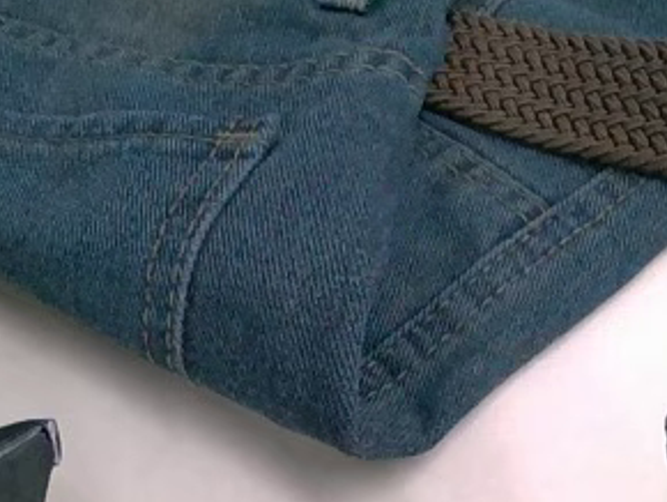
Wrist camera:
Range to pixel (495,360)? 16.8 centimeters
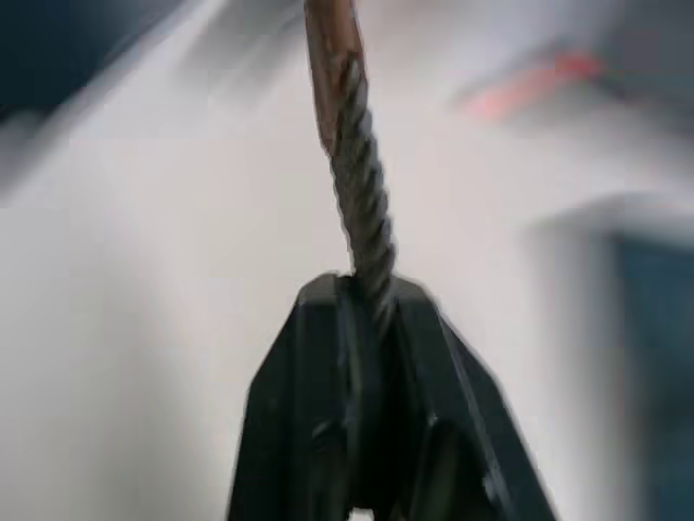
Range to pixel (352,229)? 7.3 centimeters
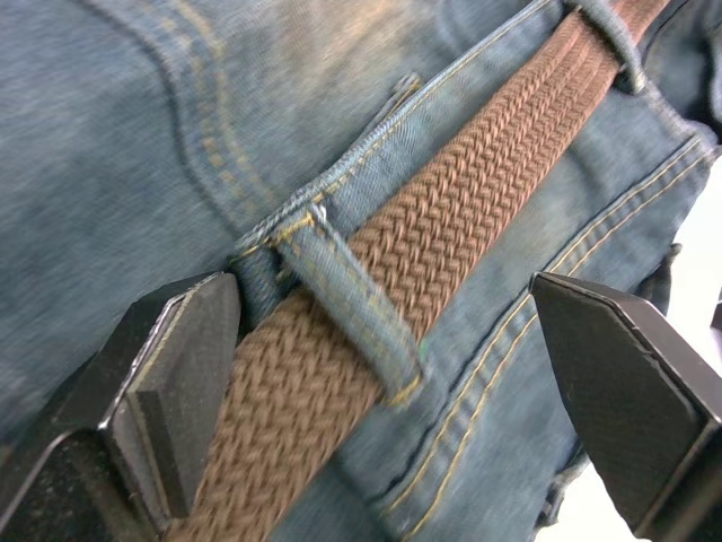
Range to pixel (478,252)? 12.1 centimeters
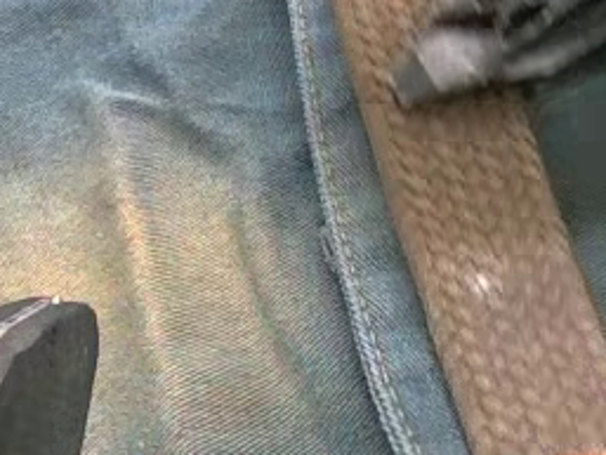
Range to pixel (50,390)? 8.6 centimeters
